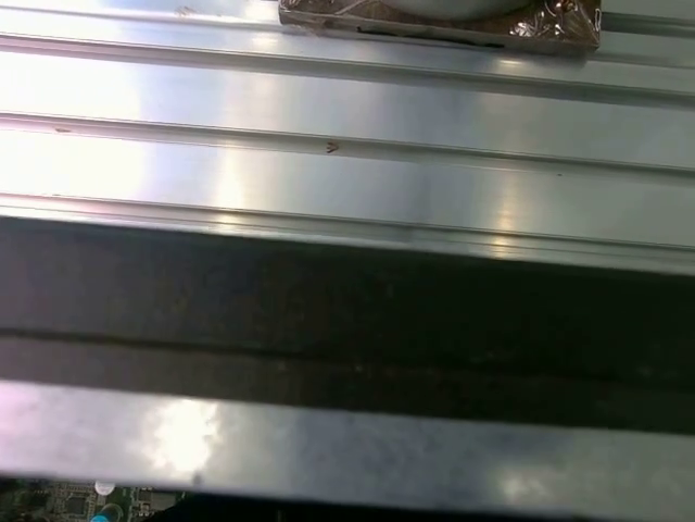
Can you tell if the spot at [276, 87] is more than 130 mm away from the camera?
yes
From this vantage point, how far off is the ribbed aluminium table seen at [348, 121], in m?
0.215 m
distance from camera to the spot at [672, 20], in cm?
22.2 cm
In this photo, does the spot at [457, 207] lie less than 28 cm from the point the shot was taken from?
yes
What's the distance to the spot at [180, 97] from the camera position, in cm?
21.4 cm
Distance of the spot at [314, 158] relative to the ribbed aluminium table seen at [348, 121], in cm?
2.5 cm
